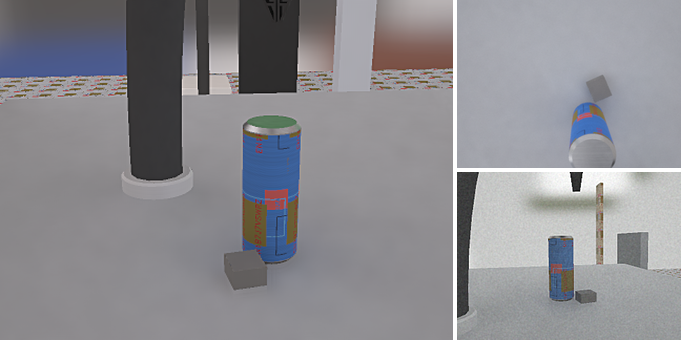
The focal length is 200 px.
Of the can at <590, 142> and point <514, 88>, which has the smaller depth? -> The can at <590, 142>.
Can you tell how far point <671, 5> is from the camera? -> 30.6 cm.
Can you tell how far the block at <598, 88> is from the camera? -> 31.6 cm.
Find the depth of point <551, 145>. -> 36.0 cm.
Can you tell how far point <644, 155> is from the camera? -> 35.3 cm.
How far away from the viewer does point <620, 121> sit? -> 34.4 cm.
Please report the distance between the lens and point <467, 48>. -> 33.6 cm.
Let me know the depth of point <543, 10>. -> 31.8 cm.
